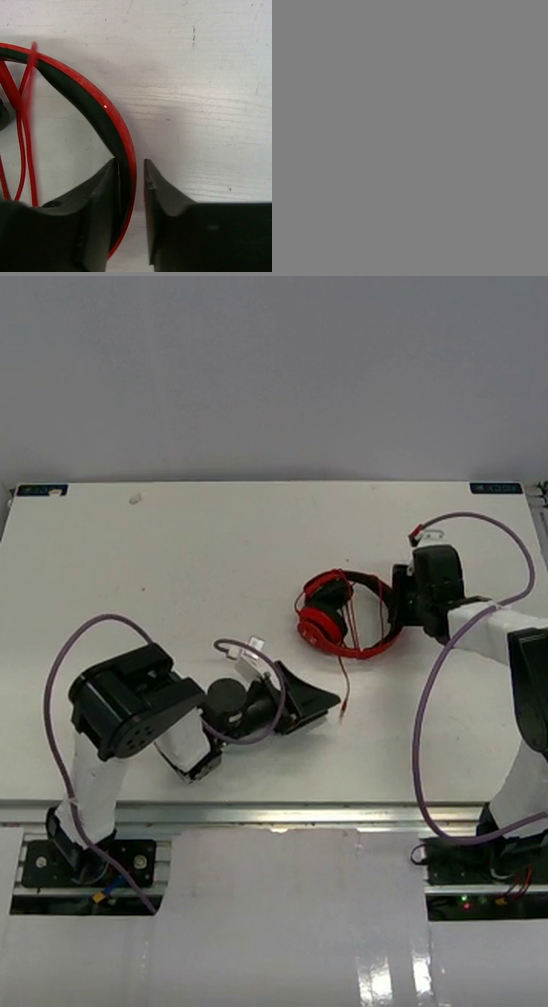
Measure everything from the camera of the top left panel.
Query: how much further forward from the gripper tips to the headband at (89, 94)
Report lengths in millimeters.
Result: Approx. 39 mm
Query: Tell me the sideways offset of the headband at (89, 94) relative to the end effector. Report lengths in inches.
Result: Left 1.1 in
